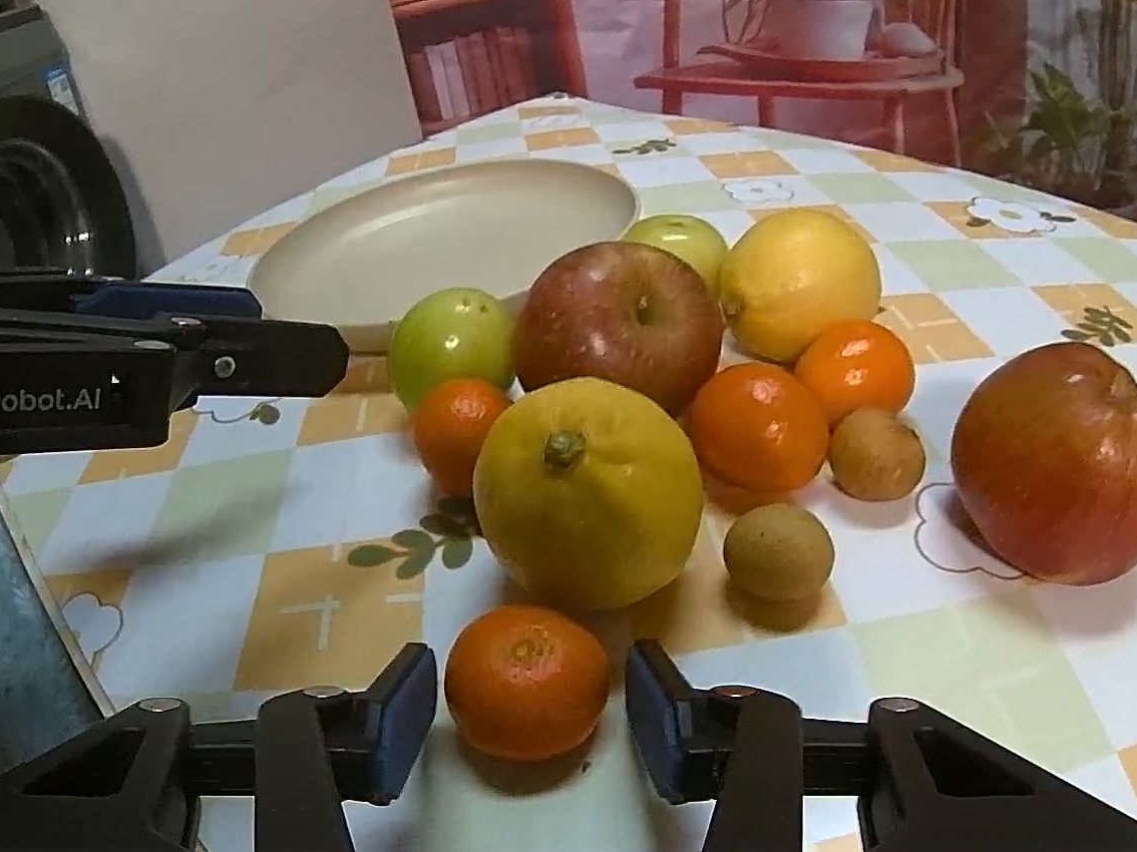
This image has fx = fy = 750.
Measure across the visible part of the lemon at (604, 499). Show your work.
Actual span: about 5.3 cm
Edges: (478, 458), (698, 531)
Apparent span = sqrt((698 - 478)^2 + (531 - 458)^2) = 232 px
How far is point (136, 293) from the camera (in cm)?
19.2
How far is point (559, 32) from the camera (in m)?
0.784
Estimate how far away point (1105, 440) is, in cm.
14.1
